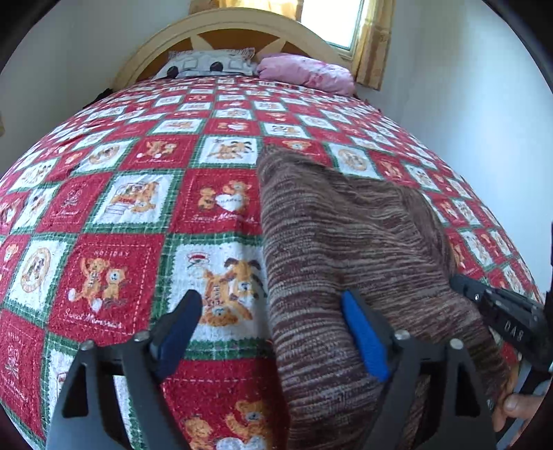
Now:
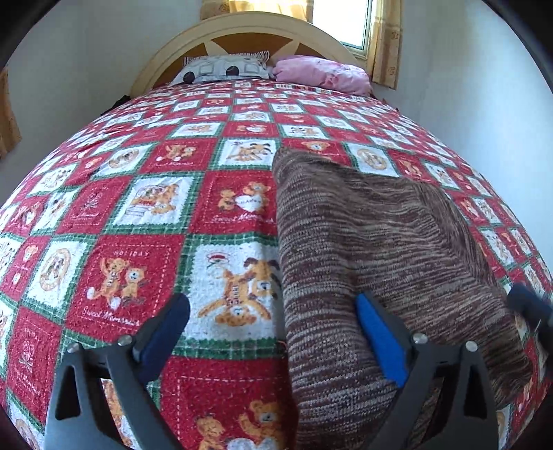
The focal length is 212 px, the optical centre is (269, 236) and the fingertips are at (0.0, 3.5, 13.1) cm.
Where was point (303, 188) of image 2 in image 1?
[290, 188]
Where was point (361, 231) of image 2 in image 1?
[349, 229]
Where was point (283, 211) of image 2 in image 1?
[269, 209]
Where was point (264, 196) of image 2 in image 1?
[244, 195]
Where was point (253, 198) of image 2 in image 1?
[234, 197]
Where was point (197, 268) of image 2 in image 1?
[178, 268]
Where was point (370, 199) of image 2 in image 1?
[354, 203]
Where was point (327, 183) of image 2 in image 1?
[313, 184]
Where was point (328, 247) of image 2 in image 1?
[315, 247]
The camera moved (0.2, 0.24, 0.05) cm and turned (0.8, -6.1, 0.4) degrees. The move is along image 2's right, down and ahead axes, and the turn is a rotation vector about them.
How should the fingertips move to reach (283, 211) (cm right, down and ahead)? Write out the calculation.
Same point in image 1: (269, 209)
Lens distortion: small
Without the rotation = (269, 209) rotated by (-0.8, 6.1, -0.4) degrees = (291, 212)
Parallax in x = 291 - 283 = 8 px, too small to triangulate
Depth by eye ≈ 14.4 cm
Right of the camera = (x - centre x) * depth / focal length = (283 - 269) * 14.4 / 212 = 1.0 cm
Down from the camera = (y - centre y) * depth / focal length = (211 - 236) * 14.4 / 212 = -1.7 cm
Offset = (right, down, depth) - fingertips = (1.0, -1.7, 14.4) - (0.0, 3.5, 13.1) = (1.0, -5.2, 1.3) cm
Between the fingers? no
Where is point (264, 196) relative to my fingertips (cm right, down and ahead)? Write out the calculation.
Same point in image 1: (244, 195)
Lens distortion: small
Without the rotation = (244, 195) rotated by (-0.8, 6.1, -0.4) degrees = (266, 198)
Parallax in x = 266 - 264 = 2 px, too small to triangulate
Depth by eye ≈ 20.1 cm
Right of the camera = (x - centre x) * depth / focal length = (264 - 269) * 20.1 / 212 = -0.5 cm
Down from the camera = (y - centre y) * depth / focal length = (196 - 236) * 20.1 / 212 = -3.8 cm
Offset = (right, down, depth) - fingertips = (-0.5, -3.8, 20.1) - (0.0, 3.5, 13.1) = (-0.5, -7.3, 7.0) cm
Between the fingers? no
